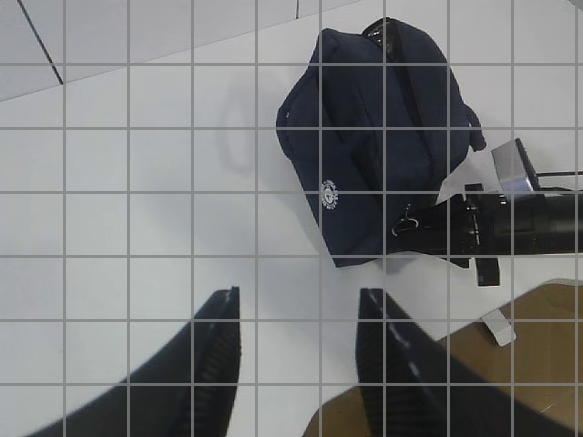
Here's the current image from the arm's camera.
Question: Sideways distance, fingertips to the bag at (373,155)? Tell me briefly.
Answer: Maybe 76 mm to the right.

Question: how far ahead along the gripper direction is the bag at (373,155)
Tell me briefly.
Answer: Looks like 323 mm.

